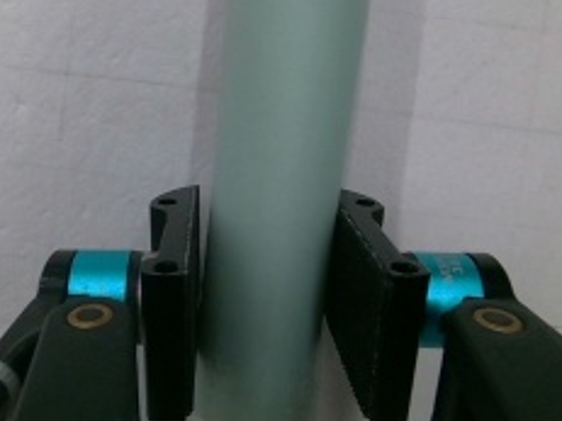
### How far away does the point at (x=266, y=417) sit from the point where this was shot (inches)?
Looks like 3.1 inches.

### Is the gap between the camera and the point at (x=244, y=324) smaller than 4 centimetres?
no

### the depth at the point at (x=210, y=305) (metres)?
I'd say 0.078 metres.

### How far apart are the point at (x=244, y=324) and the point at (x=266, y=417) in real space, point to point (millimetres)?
I'd say 14 millimetres.

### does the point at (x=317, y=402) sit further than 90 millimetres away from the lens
yes

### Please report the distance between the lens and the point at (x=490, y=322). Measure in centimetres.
Close to 6.8 centimetres.

